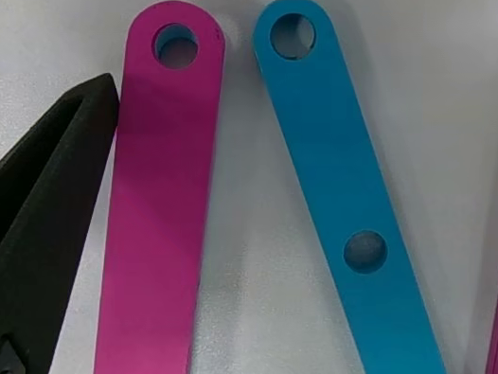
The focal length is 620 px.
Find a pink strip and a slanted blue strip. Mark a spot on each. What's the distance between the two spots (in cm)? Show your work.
Pink strip: pixel (155, 224), depth ≈ 13.0 cm
Slanted blue strip: pixel (348, 216), depth ≈ 13.6 cm
Offset across the image ≈ 4.1 cm
Depth offset = 13.6 − 13.0 = 0.6 cm
Straight-line distance = √(offset across the image² + depth offset²) = √(4.1² + 0.6²) = 4.1 cm
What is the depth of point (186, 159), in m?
0.130
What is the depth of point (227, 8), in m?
0.137
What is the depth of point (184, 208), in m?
0.130
